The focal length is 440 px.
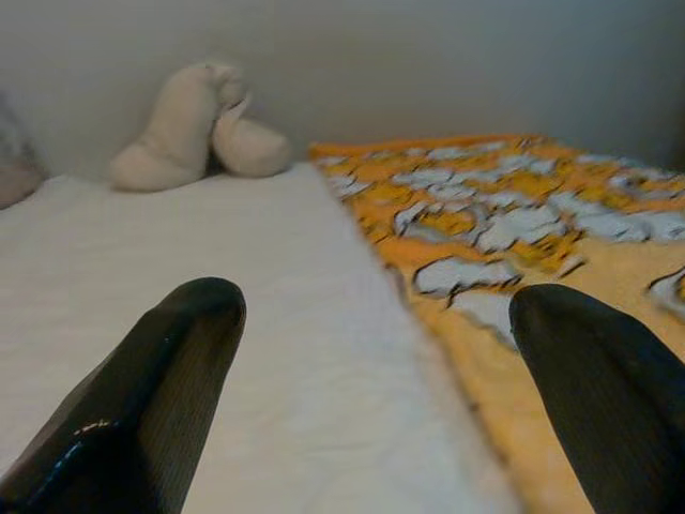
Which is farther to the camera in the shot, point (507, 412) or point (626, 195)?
point (626, 195)

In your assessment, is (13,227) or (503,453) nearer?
(503,453)

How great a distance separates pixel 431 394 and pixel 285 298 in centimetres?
24.5

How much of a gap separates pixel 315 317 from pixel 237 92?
2.557 feet

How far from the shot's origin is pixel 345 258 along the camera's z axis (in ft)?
2.216

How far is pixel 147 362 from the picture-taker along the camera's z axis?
0.213 feet

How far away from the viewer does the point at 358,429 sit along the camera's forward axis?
37.5 centimetres

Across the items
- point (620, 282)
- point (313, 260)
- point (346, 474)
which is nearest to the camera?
point (346, 474)

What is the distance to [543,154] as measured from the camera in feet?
3.864

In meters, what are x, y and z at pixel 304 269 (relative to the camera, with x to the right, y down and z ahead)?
(-0.065, 0.018, 0.653)

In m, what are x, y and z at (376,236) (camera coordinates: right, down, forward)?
(0.047, -0.035, 0.726)

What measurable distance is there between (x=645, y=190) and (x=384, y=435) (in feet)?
2.668

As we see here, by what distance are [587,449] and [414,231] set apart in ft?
2.189

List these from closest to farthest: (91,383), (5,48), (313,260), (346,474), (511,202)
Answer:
(91,383) < (346,474) < (313,260) < (511,202) < (5,48)

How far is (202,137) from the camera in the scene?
1.095 meters

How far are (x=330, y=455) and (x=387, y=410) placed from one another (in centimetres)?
6.9

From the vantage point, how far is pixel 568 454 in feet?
0.269

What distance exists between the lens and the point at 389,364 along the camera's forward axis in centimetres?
45.2

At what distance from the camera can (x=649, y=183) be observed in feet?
2.965

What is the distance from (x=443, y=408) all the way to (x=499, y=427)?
0.057 meters

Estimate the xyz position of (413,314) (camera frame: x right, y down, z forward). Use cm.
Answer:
(8.0, 6.9, 52.8)

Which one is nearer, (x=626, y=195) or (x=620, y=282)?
(x=620, y=282)

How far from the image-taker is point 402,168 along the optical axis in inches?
43.72
